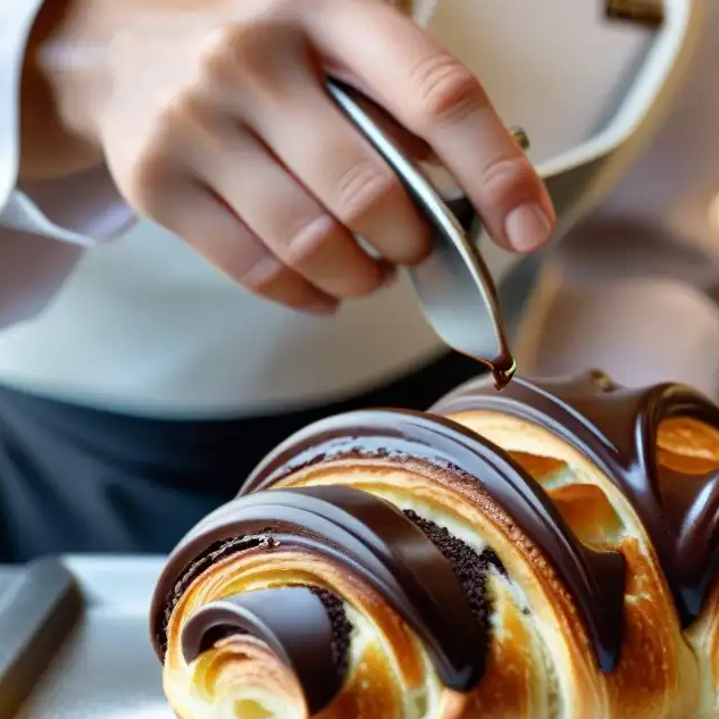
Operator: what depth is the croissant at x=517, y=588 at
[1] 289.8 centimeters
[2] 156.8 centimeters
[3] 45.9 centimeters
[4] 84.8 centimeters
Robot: [3] 45.9 centimeters
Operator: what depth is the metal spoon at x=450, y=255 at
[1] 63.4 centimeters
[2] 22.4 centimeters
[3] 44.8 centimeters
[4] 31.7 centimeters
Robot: [3] 44.8 centimeters
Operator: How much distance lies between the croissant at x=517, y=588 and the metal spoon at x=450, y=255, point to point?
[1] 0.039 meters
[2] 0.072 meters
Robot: [2] 0.072 meters
